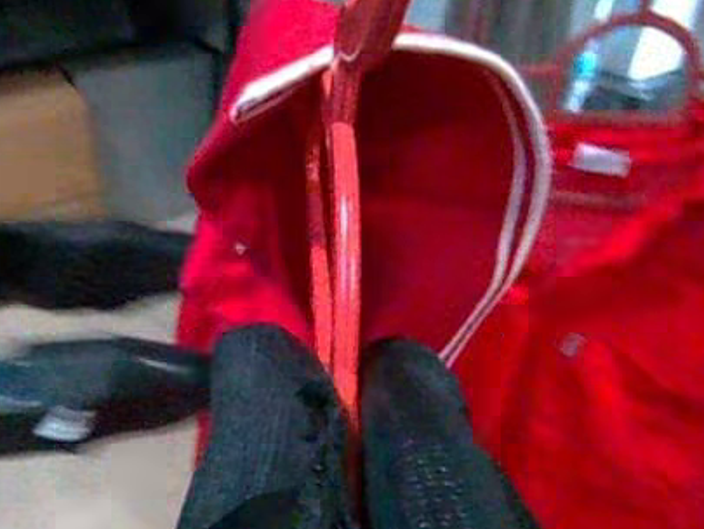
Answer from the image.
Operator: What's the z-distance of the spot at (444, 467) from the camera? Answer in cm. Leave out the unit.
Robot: 6.6
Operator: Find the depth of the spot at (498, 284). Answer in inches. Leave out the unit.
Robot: 4.9
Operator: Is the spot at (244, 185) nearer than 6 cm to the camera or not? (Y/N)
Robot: N.
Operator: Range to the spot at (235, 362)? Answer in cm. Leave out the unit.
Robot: 7.8
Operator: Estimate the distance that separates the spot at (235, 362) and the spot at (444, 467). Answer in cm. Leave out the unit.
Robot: 2.6
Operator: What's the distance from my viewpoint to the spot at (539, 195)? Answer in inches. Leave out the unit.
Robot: 4.7
